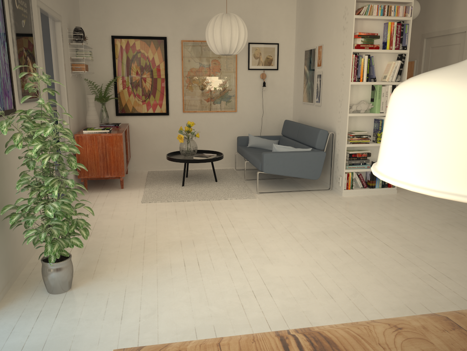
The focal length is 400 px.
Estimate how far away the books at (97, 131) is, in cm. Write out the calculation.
Opposite edges: (82, 131), (111, 130)
Real size ≈ 35.3 cm
Size in pixels = √((111 − 82)² + (131 − 130)²) = 29 px
Depth = focal length × real size ÷ size in pixels = 400 × 35.3 ÷ 29 = 486.9 cm
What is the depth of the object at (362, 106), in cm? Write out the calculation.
Opposite edges: (349, 106), (373, 106)
Real size ≈ 27.9 cm
Size in pixels = 373 − 349 = 24 px
Depth = focal length × real size ÷ size in pixels = 400 × 27.9 ÷ 24 = 465.0 cm
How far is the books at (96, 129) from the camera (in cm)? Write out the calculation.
Opposite edges: (83, 129), (112, 129)
Real size ≈ 35.3 cm
Size in pixels = 112 − 83 = 29 px
Depth = focal length × real size ÷ size in pixels = 400 × 35.3 ÷ 29 = 486.9 cm
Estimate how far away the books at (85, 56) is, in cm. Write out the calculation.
Opposite edges: (76, 55), (92, 55)
Real size ≈ 21.4 cm
Size in pixels = 92 − 76 = 16 px
Depth = focal length × real size ÷ size in pixels = 400 × 21.4 ÷ 16 = 535.0 cm
